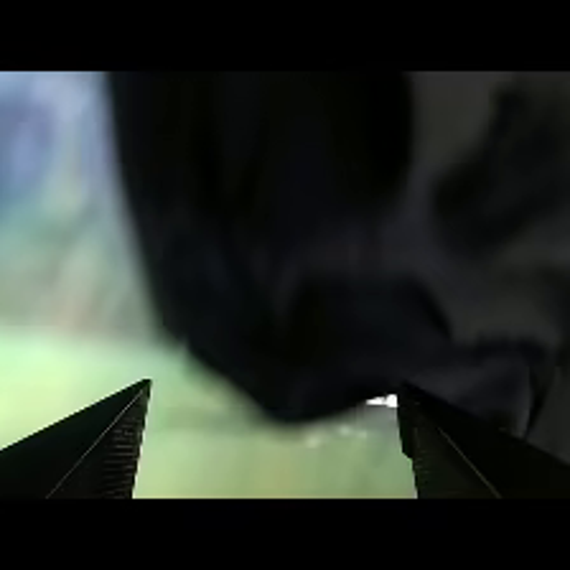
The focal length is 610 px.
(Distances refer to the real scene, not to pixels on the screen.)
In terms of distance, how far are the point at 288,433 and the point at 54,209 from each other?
0.136m

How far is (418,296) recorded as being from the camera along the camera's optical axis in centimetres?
28.9

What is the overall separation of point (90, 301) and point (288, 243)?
3.20 inches

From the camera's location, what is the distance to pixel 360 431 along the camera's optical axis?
0.940 ft

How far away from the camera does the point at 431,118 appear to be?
26.8 cm

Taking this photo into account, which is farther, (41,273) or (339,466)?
(339,466)

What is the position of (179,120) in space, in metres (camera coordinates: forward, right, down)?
(0.209, -0.029, -0.060)

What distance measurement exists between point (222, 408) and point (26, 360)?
0.079 meters

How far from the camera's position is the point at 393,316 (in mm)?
282

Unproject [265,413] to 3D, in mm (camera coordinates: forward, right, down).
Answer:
(255, 0, 49)

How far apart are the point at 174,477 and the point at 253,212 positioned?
0.106 meters

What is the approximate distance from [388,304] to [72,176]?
0.151m

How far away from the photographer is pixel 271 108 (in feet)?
0.741

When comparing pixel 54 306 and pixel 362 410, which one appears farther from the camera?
pixel 362 410

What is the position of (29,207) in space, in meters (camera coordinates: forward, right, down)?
(0.189, -0.073, -0.027)

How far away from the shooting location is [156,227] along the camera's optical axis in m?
0.213

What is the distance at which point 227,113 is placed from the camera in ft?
0.713

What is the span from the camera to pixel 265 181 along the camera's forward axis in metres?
0.232

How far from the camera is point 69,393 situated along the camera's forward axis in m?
0.208

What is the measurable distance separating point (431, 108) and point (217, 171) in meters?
0.108
